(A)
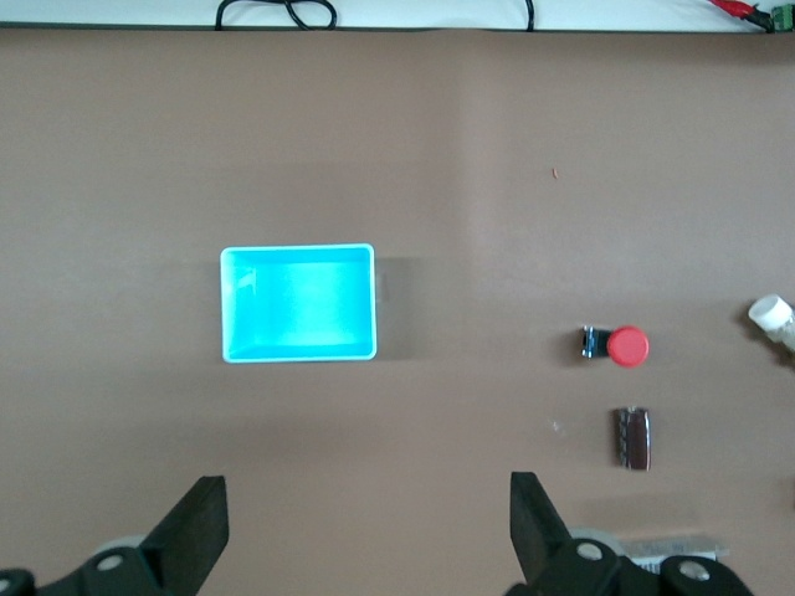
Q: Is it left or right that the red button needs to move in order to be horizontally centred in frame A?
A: left
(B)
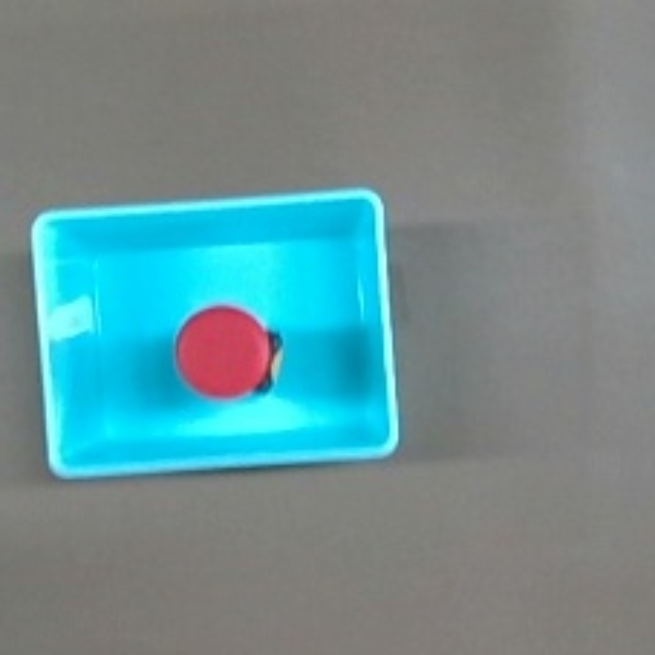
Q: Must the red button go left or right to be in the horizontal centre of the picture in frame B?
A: right
